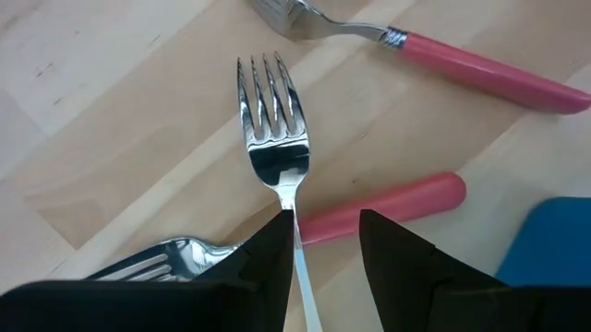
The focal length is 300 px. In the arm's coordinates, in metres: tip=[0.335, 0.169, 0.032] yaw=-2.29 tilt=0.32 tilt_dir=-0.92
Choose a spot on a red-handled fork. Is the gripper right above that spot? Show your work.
Red-handled fork: pixel (388, 207)
Going straight down, the gripper lands at: (313, 204)
Gap right in the image ~ 0.035 m
Gap up in the image ~ -0.001 m
Image right, in the arm's axes = (cos(yaw), sin(yaw)) = (cos(-2.29), sin(-2.29)) = (-0.659, -0.752)
Image up, in the arm's axes = (-sin(yaw), cos(yaw)) = (0.752, -0.659)
Move = gap right * image right + gap up * image up = 0.035 * (-0.659, -0.752) + (-0.001) * (0.752, -0.659) = (-0.024, -0.026) m
Goal = tip + move = (0.335, 0.169) + (-0.024, -0.026) = (0.311, 0.143) m
Distance to move = sqrt((-0.024)**2 + (-0.026)**2) = 0.035 m
Lined up (within 0.02 m)? 0.035 >= 0.02, so no
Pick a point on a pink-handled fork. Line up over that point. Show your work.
Pink-handled fork: pixel (480, 68)
Going straight down, the gripper lands at: (313, 204)
Gap right in the image ~ 0.077 m
Gap up in the image ~ 0.064 m
Image right, in the arm's axes = (cos(yaw), sin(yaw)) = (cos(-2.29), sin(-2.29)) = (-0.659, -0.752)
Image up, in the arm's axes = (-sin(yaw), cos(yaw)) = (0.752, -0.659)
Move = gap right * image right + gap up * image up = 0.077 * (-0.659, -0.752) + 0.064 * (0.752, -0.659) = (-0.003, -0.100) m
Goal = tip + move = (0.335, 0.169) + (-0.003, -0.100) = (0.332, 0.069) m
Distance to move = sqrt((-0.003)**2 + (-0.100)**2) = 0.100 m
Lined up before the move (within 0.02 m)? 0.100 >= 0.02, so no
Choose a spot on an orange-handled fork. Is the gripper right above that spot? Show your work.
Orange-handled fork: pixel (308, 24)
Going straight down, the gripper lands at: (313, 204)
Gap right in the image ~ -0.003 m
Gap up in the image ~ 0.088 m
Image right, in the arm's axes = (cos(yaw), sin(yaw)) = (cos(-2.29), sin(-2.29)) = (-0.659, -0.752)
Image up, in the arm's axes = (-sin(yaw), cos(yaw)) = (0.752, -0.659)
Move = gap right * image right + gap up * image up = -0.003 * (-0.659, -0.752) + 0.088 * (0.752, -0.659) = (0.068, -0.056) m
Goal = tip + move = (0.335, 0.169) + (0.068, -0.056) = (0.403, 0.113) m
Distance to move = sqrt(0.068**2 + (-0.056)**2) = 0.088 m
Lined up (within 0.02 m)? 0.088 >= 0.02, so no
